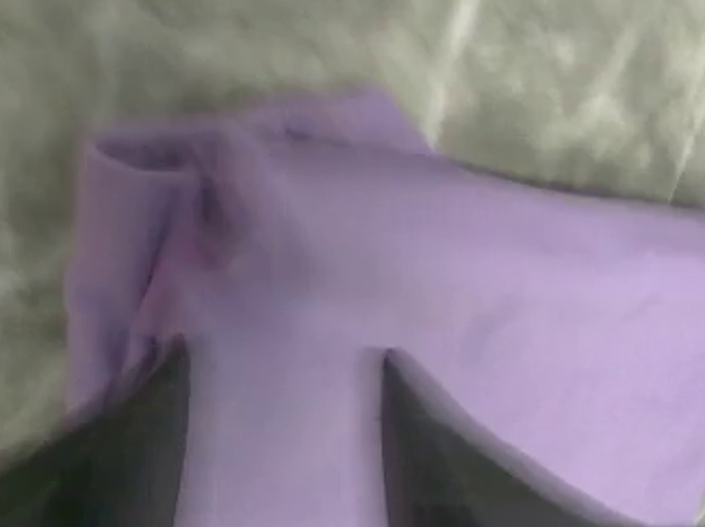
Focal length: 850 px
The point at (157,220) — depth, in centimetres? Depth: 18.3 centimetres.
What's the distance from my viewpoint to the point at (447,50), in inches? 8.8 inches from the camera.
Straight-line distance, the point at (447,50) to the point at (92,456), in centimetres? About 16.1 centimetres, straight-line.
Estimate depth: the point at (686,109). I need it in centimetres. Approximately 28.1 centimetres.
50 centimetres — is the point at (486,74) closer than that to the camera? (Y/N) Y
